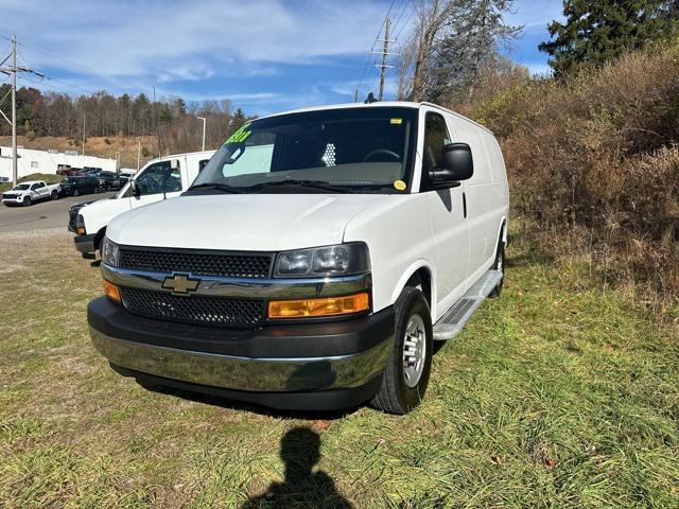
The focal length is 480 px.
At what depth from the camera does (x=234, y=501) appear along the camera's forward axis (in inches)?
97.7

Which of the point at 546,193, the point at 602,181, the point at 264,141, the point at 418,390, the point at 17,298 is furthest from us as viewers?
the point at 546,193

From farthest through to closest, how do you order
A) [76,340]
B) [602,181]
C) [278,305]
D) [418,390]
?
[602,181] > [76,340] > [418,390] > [278,305]

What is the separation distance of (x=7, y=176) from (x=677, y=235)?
88.7 metres

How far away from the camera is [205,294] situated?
2.61m

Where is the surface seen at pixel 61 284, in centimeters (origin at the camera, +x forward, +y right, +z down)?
(741, -431, 47)

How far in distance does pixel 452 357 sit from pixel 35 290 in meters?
6.16

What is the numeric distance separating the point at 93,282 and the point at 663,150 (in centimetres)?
925

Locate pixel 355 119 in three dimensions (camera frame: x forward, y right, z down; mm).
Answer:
(3756, 129, -1061)

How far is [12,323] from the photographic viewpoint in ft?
17.8

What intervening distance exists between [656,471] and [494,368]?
1.44 m

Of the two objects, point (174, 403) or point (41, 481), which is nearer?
point (41, 481)

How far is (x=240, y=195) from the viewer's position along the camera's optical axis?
3.27 metres

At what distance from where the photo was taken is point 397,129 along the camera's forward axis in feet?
11.7

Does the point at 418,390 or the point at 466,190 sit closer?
the point at 418,390

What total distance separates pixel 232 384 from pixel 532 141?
42.1 ft

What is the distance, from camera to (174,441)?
9.93ft

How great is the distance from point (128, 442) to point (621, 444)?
302 centimetres

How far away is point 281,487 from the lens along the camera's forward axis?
2596mm

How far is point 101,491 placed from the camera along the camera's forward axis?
2.57 meters

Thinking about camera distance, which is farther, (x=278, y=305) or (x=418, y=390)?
(x=418, y=390)

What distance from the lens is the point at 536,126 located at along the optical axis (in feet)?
46.3

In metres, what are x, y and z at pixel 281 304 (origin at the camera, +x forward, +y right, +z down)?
(2.49, -0.30, 0.26)
